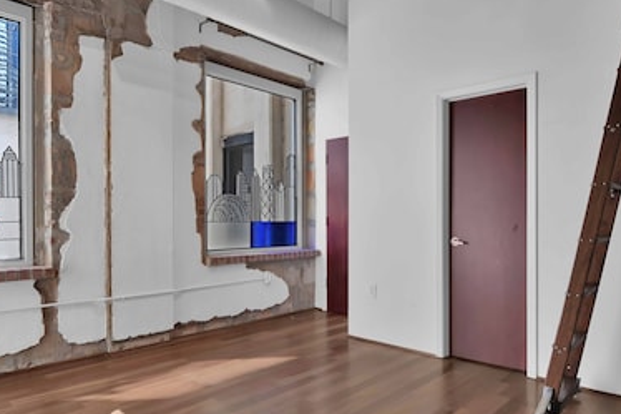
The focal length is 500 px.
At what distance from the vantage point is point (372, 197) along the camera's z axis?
4546 millimetres

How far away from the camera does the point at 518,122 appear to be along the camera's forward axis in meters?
3.79

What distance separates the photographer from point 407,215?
430 centimetres

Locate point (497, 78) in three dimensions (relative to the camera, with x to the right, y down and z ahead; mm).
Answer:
(1346, -921, 3844)

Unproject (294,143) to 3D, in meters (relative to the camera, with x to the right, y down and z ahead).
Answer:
(-0.21, -0.75, 6.12)

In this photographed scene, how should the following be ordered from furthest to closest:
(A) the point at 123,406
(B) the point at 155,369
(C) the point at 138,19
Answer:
(C) the point at 138,19 → (B) the point at 155,369 → (A) the point at 123,406

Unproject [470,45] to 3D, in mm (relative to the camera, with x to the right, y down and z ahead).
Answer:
(1200, -1212, 4001)

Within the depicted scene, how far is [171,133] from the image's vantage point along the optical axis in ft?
14.8

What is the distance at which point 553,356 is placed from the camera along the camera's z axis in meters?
2.71

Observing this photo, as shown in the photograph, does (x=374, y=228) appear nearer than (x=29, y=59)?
No

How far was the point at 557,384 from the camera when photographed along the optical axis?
2649mm

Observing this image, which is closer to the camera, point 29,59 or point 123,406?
point 123,406

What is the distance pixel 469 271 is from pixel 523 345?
25.6 inches

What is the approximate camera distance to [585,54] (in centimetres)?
347

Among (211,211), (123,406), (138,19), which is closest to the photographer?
(123,406)

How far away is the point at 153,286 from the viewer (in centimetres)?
432

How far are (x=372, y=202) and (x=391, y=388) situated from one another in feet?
5.79

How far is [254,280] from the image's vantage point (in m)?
5.32

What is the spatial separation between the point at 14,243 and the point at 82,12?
189 centimetres

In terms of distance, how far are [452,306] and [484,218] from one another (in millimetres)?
754

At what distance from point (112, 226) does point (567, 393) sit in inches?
136

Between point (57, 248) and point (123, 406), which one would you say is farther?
point (57, 248)

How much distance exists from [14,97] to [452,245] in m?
3.60
